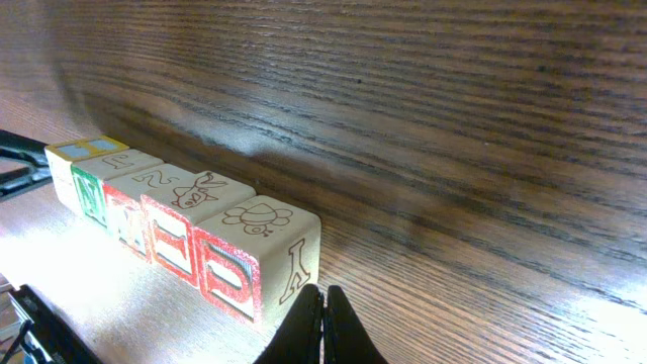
Input: When you look at this picture and think about how far things are from the camera, which would you say is nearer, pixel 187,146 or pixel 87,252? Answer in a sentence.
Output: The nearer to the camera, of pixel 187,146 and pixel 87,252, is pixel 187,146.
Input: So how far away from us is pixel 257,212 in this picture, in centimeters? Tell me briefly.
Output: Pixel 257,212 has a depth from the camera of 11.4 cm.
Input: Camera-to-pixel 291,40 range, in centimeters? Tell me briefly.
Output: Pixel 291,40 sits 10.1 cm from the camera.
Input: How far does pixel 314,17 lie from the point of view of this shot, in centimeters? Tell me briefly.
Output: Judging by eye, pixel 314,17 is 9.5 cm from the camera.
Input: In this picture, how far from the camera is pixel 566,261, in centimeters? Answer in a sentence.
Output: The estimated depth of pixel 566,261 from the camera is 7.7 cm.
